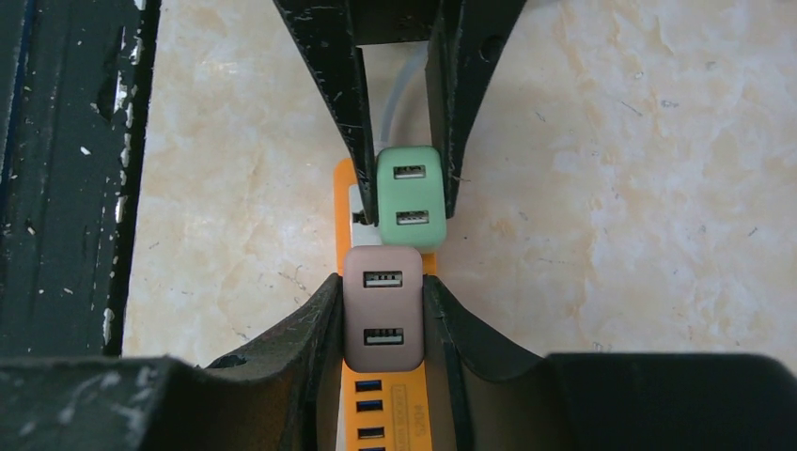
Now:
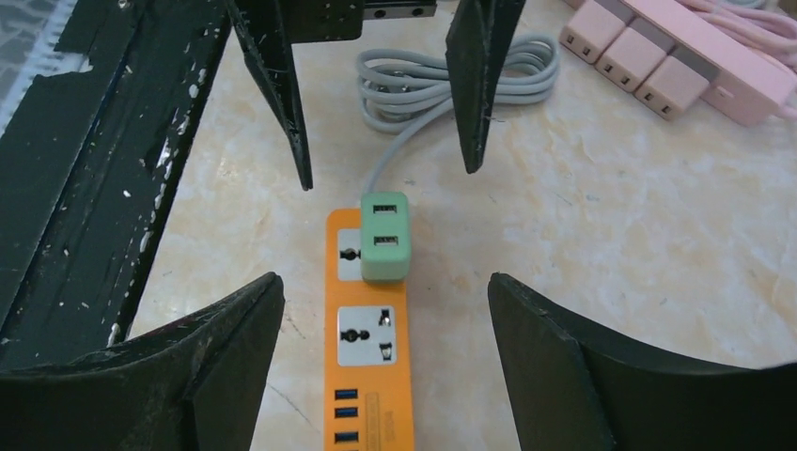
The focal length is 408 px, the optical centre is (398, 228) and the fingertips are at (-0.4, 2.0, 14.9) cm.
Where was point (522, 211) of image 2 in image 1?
[577, 130]
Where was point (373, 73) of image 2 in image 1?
out of view
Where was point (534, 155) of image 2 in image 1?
[594, 50]
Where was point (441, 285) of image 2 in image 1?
[479, 232]
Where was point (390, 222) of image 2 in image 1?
[417, 190]
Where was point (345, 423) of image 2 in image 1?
[368, 417]
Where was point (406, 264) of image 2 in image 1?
[439, 243]
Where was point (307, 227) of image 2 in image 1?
[311, 173]
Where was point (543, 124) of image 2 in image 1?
[606, 4]
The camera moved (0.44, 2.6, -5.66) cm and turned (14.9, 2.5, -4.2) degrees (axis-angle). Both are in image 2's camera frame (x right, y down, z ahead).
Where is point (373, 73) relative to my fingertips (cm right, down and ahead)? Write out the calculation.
In image 1: out of view, so can't triangulate
Depth by eye ≈ 32.1 cm
Right of the camera = (x − centre x) × depth / focal length = (373 − 398) × 32.1 / 408 = -2.0 cm
Down from the camera = (y − centre y) × depth / focal length = (73 − 228) × 32.1 / 408 = -12.2 cm
Offset = (right, down, depth) − fingertips = (-2.0, -12.2, 32.1) − (-0.4, 2.0, 14.9) = (-1.6, -14.2, 17.2) cm
Is that point where the fingertips would close? no
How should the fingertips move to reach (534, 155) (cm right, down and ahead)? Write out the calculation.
In image 1: (594, 50)
Lens distortion: small
Corrected for the turn = (594, 50) rotated by (-14.9, -2.5, 4.2) degrees = (568, 180)
Disparity in x = 568 − 534 = 34 px
Pixels from centre = 568 − 398 = 170 px
Depth = (focal length × move right − pixels from centre × move ahead) / disparity = (408 × 0.44 − 170 × (-5.66)) / 34 = (179.52 − (-962.2)) / 34 = 1141.72 / 34 = 33.6 cm
Right of the camera = (x − centre x) × depth / focal length = (534 − 398) × 33.6 / 408 = 11.2 cm
Down from the camera = (y − centre y) × depth / focal length = (155 − 228) × 33.6 / 408 = -6.0 cm
Offset = (right, down, depth) − fingertips = (11.2, -6.0, 33.6) − (-0.4, 2.0, 14.9) = (11.6, -8.0, 18.7) cm
Is that point where the fingertips would close? no
